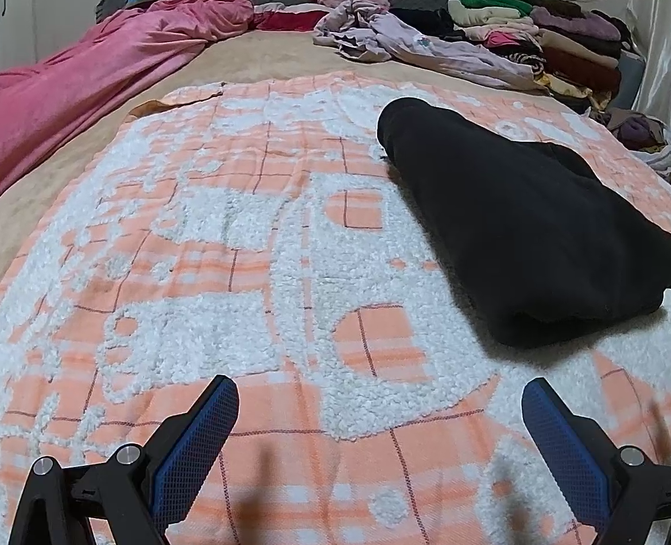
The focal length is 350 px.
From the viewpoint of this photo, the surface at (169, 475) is 67 millimeters away.
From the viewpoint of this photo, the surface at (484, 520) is 114 millimeters away.
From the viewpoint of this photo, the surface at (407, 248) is 246 millimeters away.
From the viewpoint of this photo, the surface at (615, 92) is 1258 millimeters away.
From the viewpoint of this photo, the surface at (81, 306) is 191 millimeters away.
